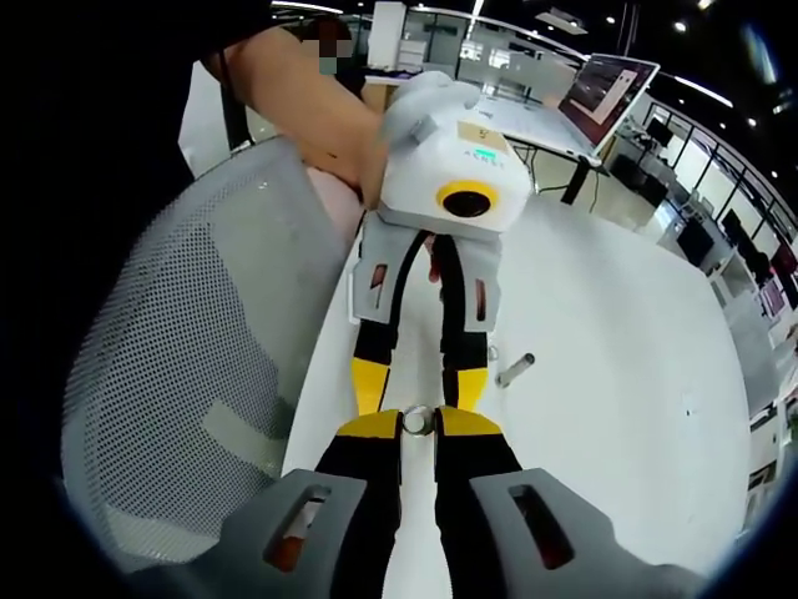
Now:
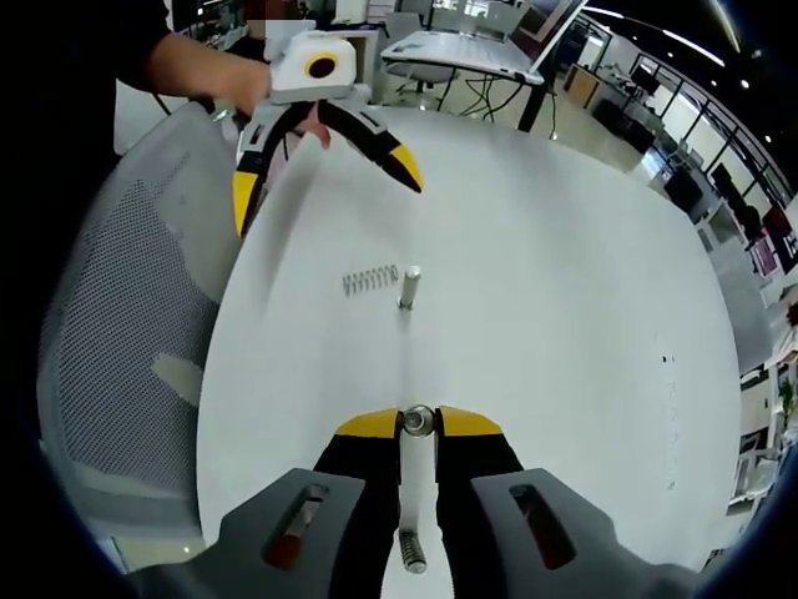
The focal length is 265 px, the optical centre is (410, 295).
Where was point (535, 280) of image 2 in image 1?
[595, 356]
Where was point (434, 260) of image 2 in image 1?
[521, 340]
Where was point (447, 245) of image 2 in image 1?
[529, 325]
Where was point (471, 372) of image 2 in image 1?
[553, 438]
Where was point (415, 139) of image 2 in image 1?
hidden
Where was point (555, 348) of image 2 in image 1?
[610, 414]
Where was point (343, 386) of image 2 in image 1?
hidden
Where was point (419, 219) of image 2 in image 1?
[504, 298]
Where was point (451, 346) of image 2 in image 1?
[538, 417]
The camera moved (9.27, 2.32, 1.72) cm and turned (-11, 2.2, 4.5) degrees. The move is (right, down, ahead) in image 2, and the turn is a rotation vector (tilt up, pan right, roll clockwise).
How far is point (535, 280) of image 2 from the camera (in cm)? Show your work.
In image 1: (595, 356)
Lens distortion: too large to triangulate
Depth ≈ 27.9 cm
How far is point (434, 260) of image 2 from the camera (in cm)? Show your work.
In image 1: (521, 340)
Lens distortion: too large to triangulate
Depth ≈ 27.4 cm
